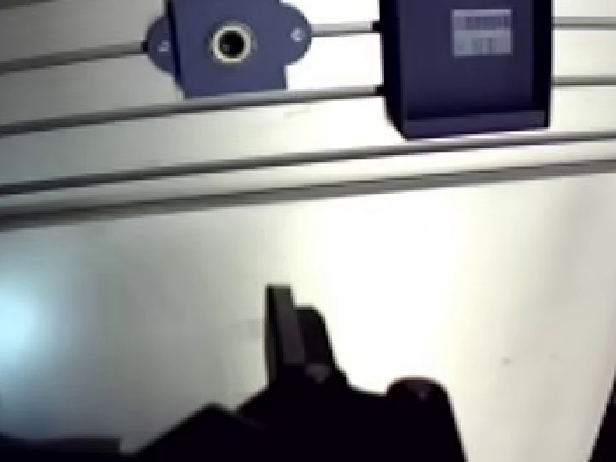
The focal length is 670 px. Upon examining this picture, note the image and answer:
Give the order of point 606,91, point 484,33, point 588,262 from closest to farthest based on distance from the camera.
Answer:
point 484,33 < point 606,91 < point 588,262

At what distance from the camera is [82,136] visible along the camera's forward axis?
49.0 centimetres

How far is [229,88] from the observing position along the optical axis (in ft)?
1.527

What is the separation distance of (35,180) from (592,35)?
0.475 metres

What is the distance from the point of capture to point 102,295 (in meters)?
0.540

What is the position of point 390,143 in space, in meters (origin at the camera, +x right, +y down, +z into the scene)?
(0.066, -0.069, 0.529)

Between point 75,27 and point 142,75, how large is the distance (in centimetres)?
6.2

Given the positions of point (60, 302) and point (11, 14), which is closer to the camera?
point (11, 14)

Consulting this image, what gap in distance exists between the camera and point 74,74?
46.8cm

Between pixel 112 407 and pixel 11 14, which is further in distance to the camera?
pixel 112 407

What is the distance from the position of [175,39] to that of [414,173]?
8.63 inches

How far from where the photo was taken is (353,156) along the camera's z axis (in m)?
0.533

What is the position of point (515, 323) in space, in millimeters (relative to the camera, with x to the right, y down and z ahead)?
(199, 87, 612)

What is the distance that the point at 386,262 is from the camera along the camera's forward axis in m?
0.565

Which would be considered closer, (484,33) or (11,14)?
(11,14)

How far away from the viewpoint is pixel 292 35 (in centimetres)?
47.1

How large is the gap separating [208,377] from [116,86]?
275mm

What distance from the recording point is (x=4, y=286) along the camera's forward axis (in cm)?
52.2

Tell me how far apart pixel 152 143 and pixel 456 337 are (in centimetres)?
32.6

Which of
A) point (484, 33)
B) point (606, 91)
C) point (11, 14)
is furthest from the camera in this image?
point (606, 91)

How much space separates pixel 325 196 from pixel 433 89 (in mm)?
120

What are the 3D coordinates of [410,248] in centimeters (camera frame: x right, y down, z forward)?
(8.7, 1.5, 56.2)

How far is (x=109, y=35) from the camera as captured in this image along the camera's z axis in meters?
0.460
